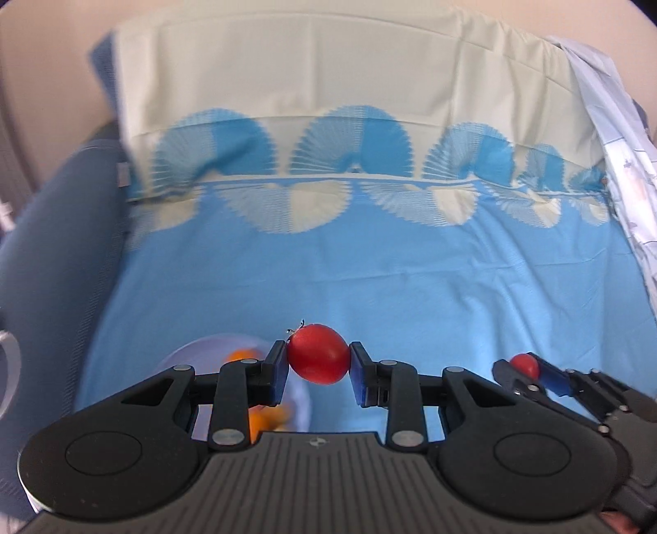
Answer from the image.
Need to know if point (411,401) is further from the camera than point (368,300).
no
Estimate the distance from the camera to point (375,439). Answer in centimeters. No need to be exact.
Estimated at 6 cm.
Range to point (387,212) in centimeters? No need to be exact.
The depth is 57 cm.
Tell me which of point (544,206) and point (74,255) is more distant from the lens.
I think point (544,206).
What's the distance to point (472,59) from the camera position in centimeters? No need to be exact.
About 48 cm.
Find the real distance, not the image one, between point (411,401) and point (375,439). Answer in centimeters. No need to be exact.
Looks like 2 cm.
